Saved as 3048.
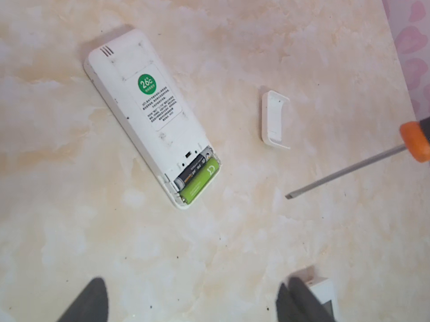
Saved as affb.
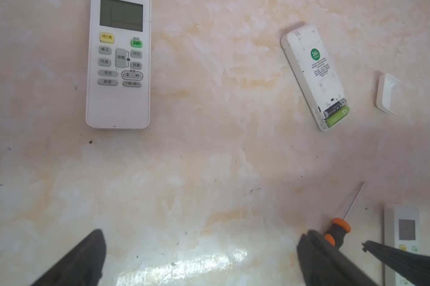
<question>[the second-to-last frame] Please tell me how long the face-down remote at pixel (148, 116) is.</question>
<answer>12.4 cm</answer>
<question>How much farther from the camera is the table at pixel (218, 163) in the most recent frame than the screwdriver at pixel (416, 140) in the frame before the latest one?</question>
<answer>9.1 cm</answer>
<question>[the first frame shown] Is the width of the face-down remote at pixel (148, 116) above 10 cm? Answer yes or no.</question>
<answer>No</answer>
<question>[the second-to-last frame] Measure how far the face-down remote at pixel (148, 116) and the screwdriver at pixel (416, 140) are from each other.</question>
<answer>15.8 cm</answer>
